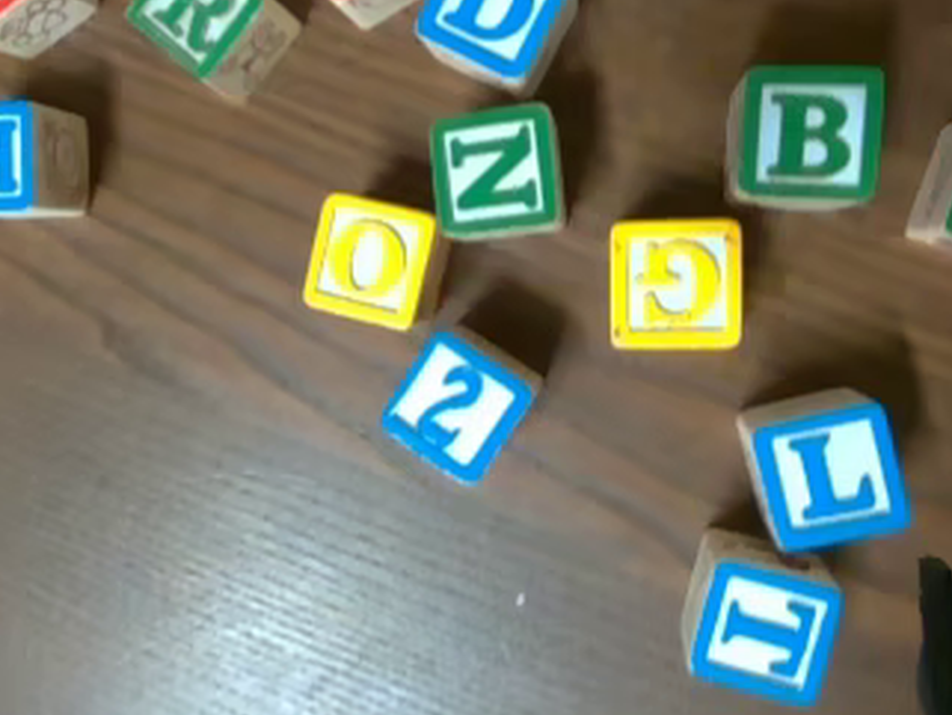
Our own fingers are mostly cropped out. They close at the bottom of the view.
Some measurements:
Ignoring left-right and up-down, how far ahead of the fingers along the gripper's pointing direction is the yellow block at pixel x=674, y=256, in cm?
Approx. 14.3 cm.

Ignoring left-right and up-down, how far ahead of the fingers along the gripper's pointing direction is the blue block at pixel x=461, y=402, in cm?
Approx. 14.1 cm.

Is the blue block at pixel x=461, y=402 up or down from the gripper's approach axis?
It's down.

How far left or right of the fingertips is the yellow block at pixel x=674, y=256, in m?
Around 0.065 m right.

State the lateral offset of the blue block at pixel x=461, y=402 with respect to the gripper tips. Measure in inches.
From here, 0.6 in right.

